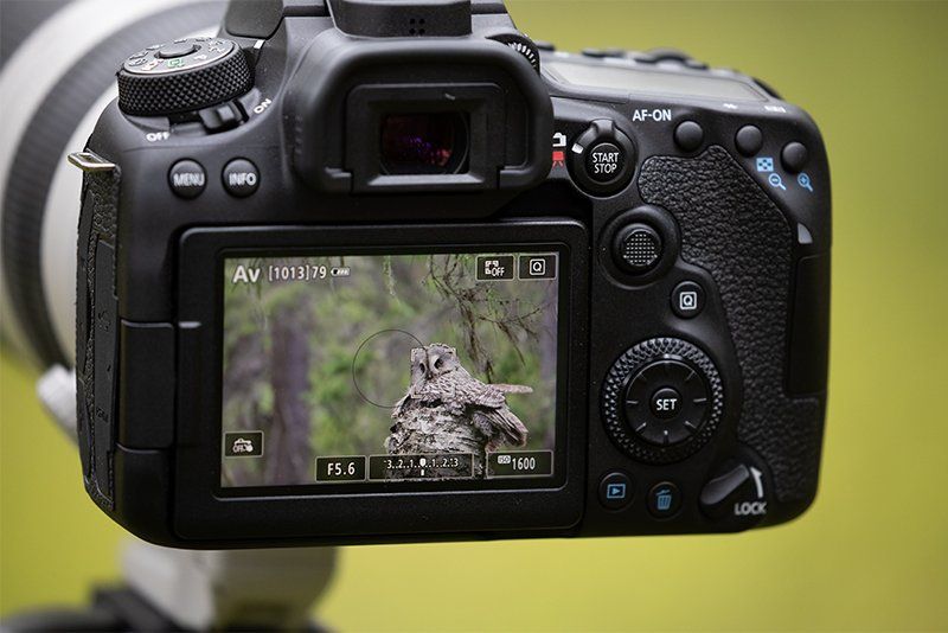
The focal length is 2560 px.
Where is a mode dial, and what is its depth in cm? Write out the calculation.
Position in the image: (183, 76)
Edge pixels: (119, 89), (247, 64)
Apparent size = √((247 - 119)² + (89 - 64)²) = 130 px
True size ≈ 2.4 cm
Depth = focal length · true size / apparent size = 2560 · 2.4 / 130 = 47.3 cm
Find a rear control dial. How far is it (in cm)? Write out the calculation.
Position in the image: (663, 401)
Edge pixels: (631, 455), (695, 346)
Apparent size = √((695 - 631)² + (455 - 346)²) = 126 px
True size ≈ 2.4 cm
Depth = focal length · true size / apparent size = 2560 · 2.4 / 126 = 48.8 cm
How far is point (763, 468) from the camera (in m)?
0.51
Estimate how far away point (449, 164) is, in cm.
47.1
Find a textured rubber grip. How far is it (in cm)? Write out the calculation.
Position in the image: (745, 299)
Edge pixels: (699, 157), (809, 494)
Apparent size = √((809 - 699)² + (494 - 157)²) = 354 px
True size ≈ 6.9 cm
Depth = focal length · true size / apparent size = 2560 · 6.9 / 354 = 49.9 cm
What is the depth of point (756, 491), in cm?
50.6
